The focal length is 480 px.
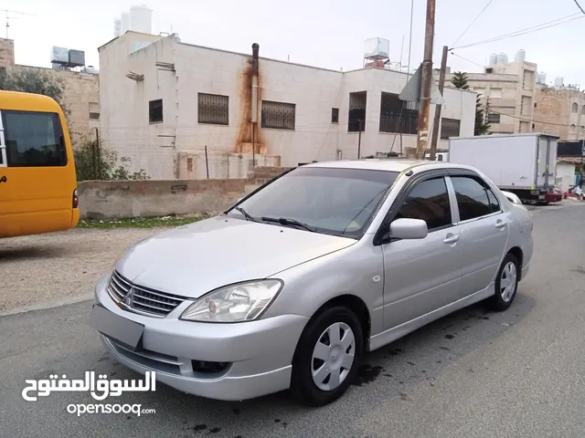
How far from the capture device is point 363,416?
305 centimetres

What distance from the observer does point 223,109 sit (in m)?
19.9

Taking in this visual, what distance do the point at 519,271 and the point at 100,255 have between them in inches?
235

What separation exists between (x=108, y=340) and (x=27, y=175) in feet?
15.4

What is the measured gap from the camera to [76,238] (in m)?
8.77

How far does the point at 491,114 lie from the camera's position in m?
54.5

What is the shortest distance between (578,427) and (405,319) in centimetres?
129

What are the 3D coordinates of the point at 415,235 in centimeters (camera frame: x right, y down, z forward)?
(88, 12, 341)

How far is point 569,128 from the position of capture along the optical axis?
6041 centimetres

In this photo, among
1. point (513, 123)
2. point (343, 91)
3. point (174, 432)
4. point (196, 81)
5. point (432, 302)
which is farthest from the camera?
point (513, 123)

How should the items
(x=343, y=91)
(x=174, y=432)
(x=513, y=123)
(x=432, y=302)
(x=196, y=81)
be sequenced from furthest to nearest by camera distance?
(x=513, y=123) → (x=343, y=91) → (x=196, y=81) → (x=432, y=302) → (x=174, y=432)

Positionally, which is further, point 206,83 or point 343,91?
point 343,91

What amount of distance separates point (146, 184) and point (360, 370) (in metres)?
8.45

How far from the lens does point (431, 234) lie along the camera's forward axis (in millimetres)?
4000

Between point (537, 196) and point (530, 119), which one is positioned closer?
point (537, 196)

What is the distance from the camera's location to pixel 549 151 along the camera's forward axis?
20656mm

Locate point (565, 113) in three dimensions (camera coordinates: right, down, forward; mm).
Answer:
(34183, -13226, 59844)

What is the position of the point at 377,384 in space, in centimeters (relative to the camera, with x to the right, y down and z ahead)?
(62, 121, 348)

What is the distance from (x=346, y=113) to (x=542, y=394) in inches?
838

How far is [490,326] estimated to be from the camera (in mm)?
4773

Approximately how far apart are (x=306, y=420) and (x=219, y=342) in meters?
0.83

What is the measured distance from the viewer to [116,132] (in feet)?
78.6

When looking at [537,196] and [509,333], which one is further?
[537,196]
